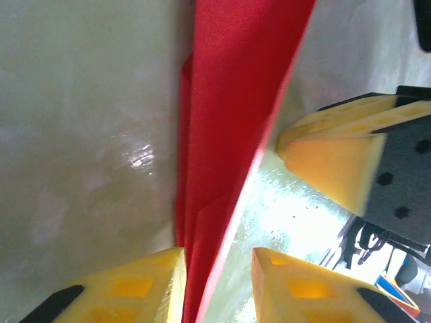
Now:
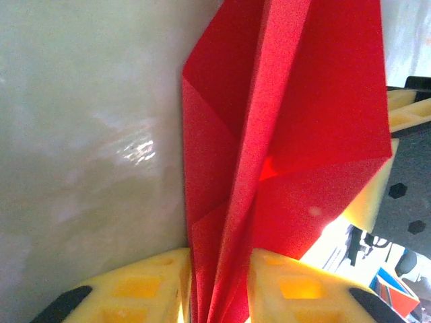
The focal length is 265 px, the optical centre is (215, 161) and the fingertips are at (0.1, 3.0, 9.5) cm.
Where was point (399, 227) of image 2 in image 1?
[386, 212]
